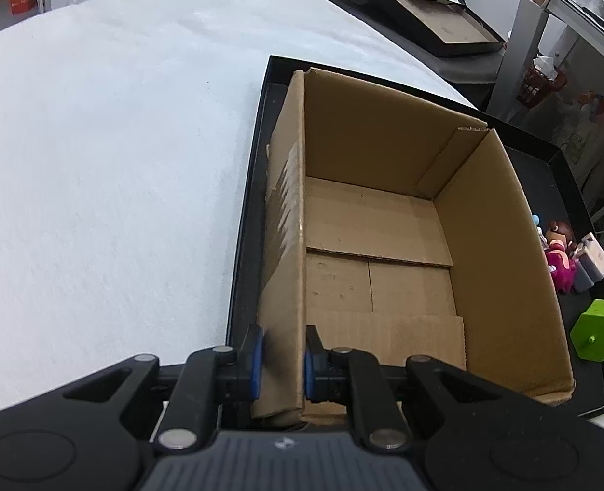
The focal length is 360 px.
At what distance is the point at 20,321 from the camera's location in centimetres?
17.6

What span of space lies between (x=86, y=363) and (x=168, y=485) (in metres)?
0.174

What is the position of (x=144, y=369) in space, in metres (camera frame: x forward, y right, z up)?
(0.085, -0.042, -0.033)

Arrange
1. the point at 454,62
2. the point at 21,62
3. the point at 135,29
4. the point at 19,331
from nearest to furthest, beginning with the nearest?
the point at 19,331, the point at 21,62, the point at 135,29, the point at 454,62

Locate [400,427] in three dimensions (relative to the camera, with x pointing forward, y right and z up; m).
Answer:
(0.063, 0.020, -0.036)

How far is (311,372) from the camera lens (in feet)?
0.336

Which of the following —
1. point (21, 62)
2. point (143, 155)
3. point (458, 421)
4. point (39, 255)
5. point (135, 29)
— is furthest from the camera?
point (135, 29)

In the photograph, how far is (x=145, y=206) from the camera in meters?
0.244

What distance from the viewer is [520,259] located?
19.1 cm

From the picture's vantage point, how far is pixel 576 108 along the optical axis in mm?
558

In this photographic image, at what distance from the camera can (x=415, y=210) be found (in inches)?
10.91

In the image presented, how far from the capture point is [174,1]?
0.441m

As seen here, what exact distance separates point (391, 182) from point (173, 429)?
0.816 feet

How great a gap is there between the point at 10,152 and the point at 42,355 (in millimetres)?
197

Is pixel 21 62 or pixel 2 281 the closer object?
pixel 2 281

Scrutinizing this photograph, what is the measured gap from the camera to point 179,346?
0.654ft

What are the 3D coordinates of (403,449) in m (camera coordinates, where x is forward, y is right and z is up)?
(0.057, 0.019, -0.037)

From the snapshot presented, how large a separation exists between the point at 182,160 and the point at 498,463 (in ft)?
0.930

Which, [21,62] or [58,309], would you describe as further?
[21,62]

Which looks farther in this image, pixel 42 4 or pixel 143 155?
pixel 42 4

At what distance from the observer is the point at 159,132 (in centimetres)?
28.7

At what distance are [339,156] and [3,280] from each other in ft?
0.853

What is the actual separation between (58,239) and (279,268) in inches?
6.73
